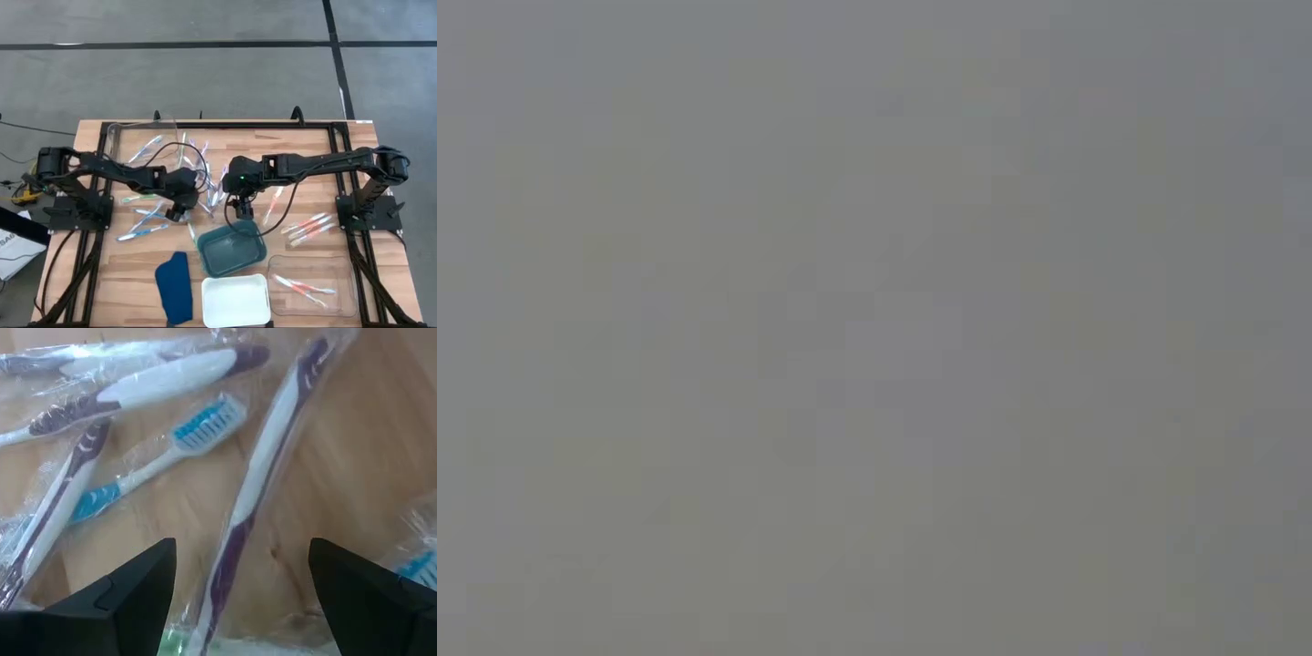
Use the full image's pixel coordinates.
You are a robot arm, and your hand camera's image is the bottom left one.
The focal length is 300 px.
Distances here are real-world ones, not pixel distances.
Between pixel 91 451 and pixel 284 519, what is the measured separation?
0.090 metres

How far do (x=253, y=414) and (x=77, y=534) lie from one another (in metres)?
0.099

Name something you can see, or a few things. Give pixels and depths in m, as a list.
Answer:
- purple-and-white toothbrush (267,473): 0.112 m

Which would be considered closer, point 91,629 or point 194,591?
point 91,629

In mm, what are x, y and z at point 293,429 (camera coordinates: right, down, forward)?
(30, -25, 116)

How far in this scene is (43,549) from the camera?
0.127 m

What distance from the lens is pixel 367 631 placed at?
72 millimetres

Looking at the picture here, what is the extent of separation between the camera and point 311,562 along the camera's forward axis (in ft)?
0.347

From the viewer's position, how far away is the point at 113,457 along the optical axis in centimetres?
14.0

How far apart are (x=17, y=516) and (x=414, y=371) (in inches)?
7.17

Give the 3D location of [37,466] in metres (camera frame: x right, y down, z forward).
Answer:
(-0.094, -0.013, 0.153)

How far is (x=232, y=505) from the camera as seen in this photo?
0.123 m

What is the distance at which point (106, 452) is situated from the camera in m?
0.141

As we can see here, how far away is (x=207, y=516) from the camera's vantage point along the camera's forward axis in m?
0.125

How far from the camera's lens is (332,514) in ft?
0.366

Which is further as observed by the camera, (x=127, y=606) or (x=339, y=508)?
(x=339, y=508)

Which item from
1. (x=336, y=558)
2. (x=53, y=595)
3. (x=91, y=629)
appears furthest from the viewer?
(x=53, y=595)
